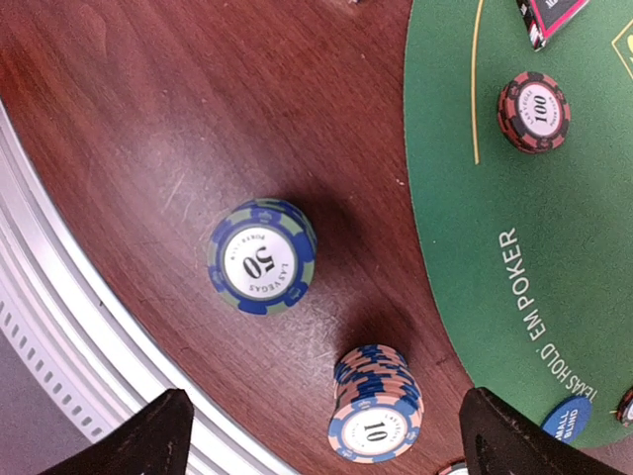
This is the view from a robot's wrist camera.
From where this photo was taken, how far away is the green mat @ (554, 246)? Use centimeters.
15.5 cm
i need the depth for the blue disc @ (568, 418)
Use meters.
0.168 m
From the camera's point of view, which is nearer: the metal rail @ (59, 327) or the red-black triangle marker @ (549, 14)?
the red-black triangle marker
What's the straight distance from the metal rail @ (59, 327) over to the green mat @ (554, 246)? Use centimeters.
31.0 cm
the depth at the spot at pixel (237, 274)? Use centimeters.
11.8 cm
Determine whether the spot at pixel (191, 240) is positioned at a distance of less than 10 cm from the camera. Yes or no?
no
